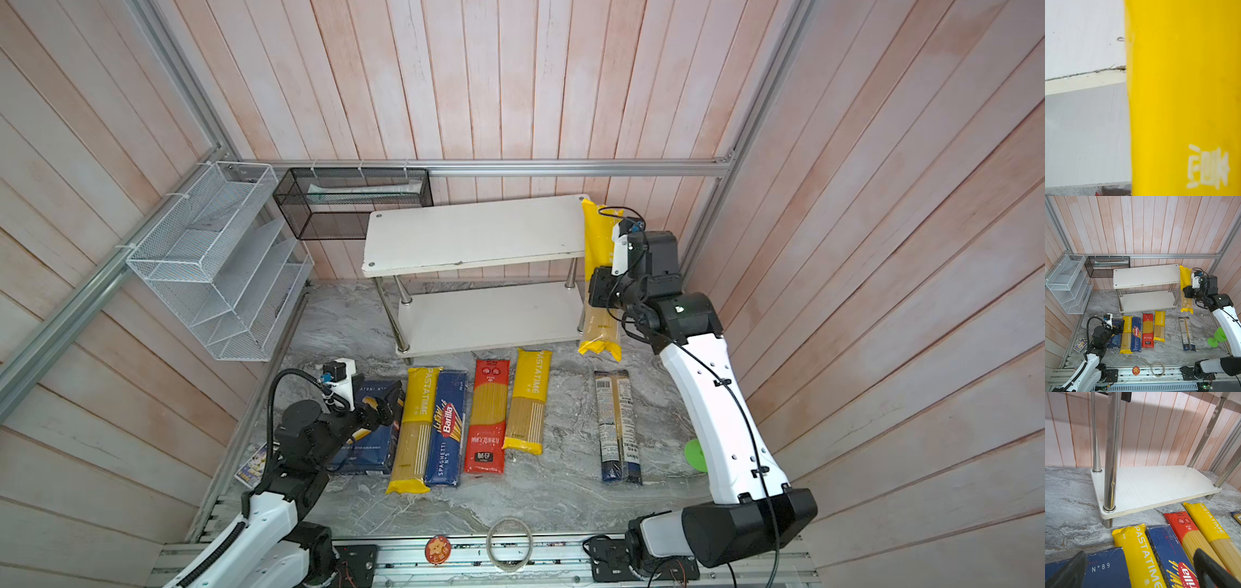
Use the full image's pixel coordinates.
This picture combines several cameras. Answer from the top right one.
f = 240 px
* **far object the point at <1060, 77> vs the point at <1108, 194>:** point at <1108, 194>
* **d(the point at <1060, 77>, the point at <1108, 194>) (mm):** 376
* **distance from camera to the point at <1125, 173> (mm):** 432
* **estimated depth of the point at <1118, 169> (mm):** 440
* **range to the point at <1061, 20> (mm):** 202
